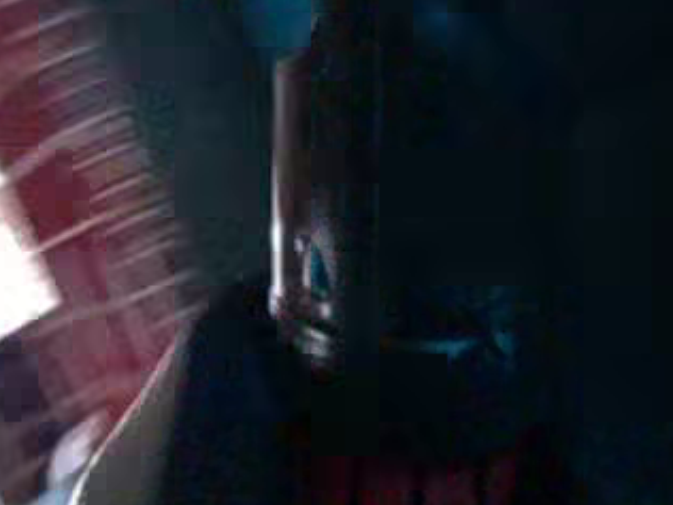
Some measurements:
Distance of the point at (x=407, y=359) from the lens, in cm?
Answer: Approx. 6.4 centimetres.
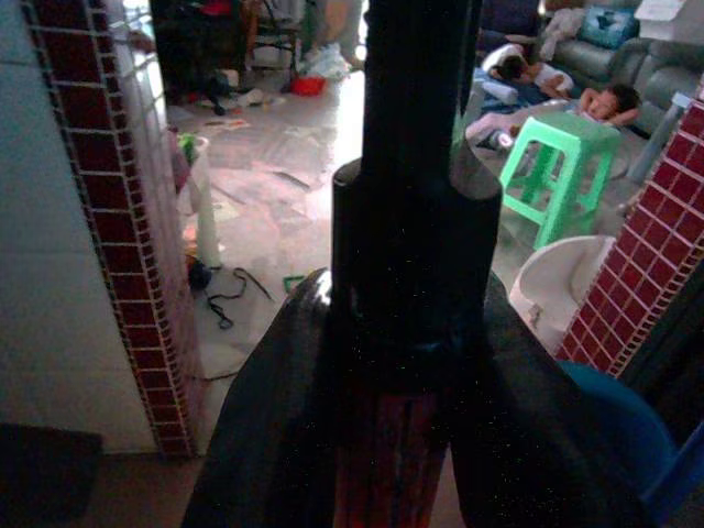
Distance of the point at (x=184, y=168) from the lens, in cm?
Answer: Approx. 95.9 centimetres.
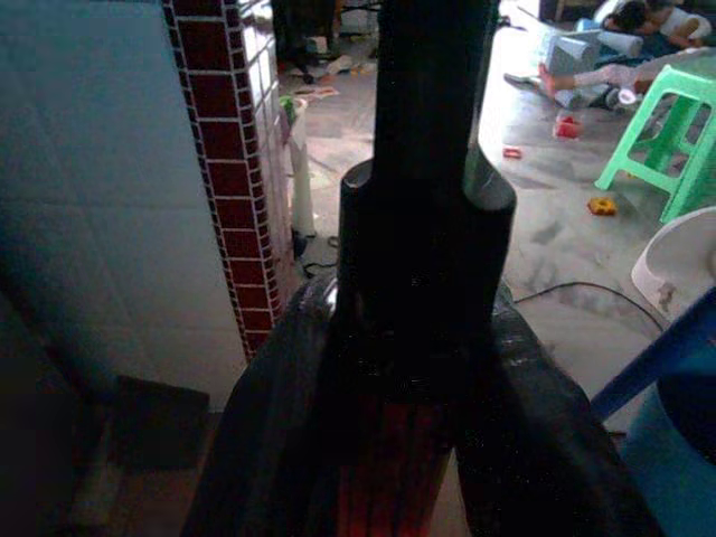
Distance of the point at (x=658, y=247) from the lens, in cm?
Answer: Approx. 119.5 centimetres.
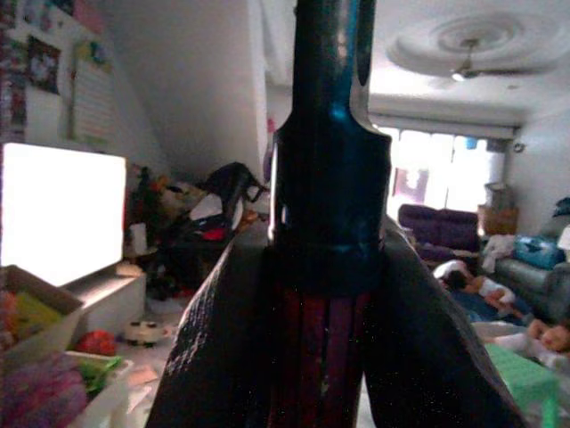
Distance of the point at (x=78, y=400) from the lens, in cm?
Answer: Approx. 85.1 centimetres.
